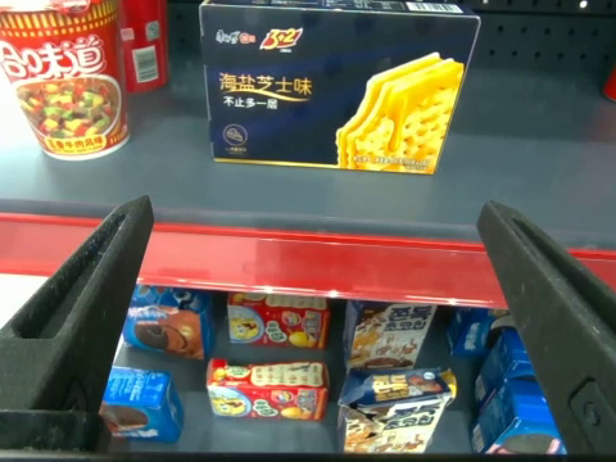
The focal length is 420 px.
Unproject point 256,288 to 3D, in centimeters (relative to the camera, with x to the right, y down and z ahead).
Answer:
(-3.1, 3.4, 24.9)

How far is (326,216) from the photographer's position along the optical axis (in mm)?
243

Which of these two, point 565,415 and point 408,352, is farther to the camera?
point 408,352

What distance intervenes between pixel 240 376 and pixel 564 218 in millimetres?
381

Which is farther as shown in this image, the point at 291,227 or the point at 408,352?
the point at 408,352

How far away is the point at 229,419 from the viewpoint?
0.53 metres

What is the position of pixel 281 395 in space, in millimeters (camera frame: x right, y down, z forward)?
(-32, 200, 504)

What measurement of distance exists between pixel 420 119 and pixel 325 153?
6.2cm

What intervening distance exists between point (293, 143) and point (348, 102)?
44 millimetres

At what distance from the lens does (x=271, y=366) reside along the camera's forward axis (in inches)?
20.15

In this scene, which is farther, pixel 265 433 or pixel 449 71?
pixel 265 433

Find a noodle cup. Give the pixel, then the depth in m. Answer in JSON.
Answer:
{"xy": [59, 77], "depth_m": 0.244}

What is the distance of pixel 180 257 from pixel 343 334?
42.2 centimetres

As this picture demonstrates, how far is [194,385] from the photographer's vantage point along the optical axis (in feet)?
1.84

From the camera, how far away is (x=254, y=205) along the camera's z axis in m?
0.25

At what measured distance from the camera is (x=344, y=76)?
247 mm

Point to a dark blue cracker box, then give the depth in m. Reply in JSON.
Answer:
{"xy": [338, 86], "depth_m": 0.251}

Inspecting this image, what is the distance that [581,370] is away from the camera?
0.277ft

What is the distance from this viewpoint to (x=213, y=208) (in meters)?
0.24
